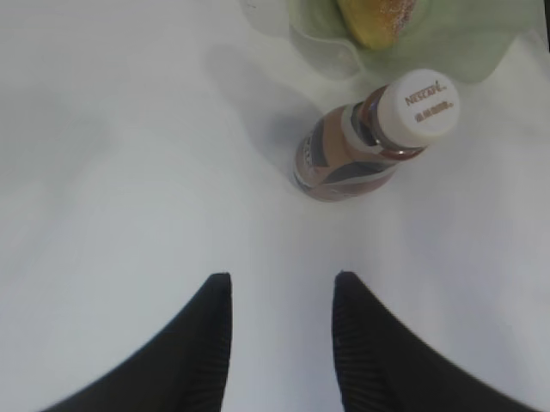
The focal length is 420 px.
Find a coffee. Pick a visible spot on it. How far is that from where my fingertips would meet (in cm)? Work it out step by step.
Where the fingertips would meet: pixel (283, 303), depth ≈ 12.0 cm
Coffee: pixel (361, 150), depth ≈ 22.2 cm
Forward = object depth - fingertip depth = 22.2 - 12.0 = 10.2 cm
Right of the fingertips ≈ 4.3 cm
Down from the fingertips ≈ -5.3 cm
Straight-line distance = √(forward² + right² + down²) = √(10.2² + 4.3² + (-5.3)²) = 12.3 cm
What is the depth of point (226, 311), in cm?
10.5
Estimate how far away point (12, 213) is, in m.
0.30
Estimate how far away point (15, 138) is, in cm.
31.1
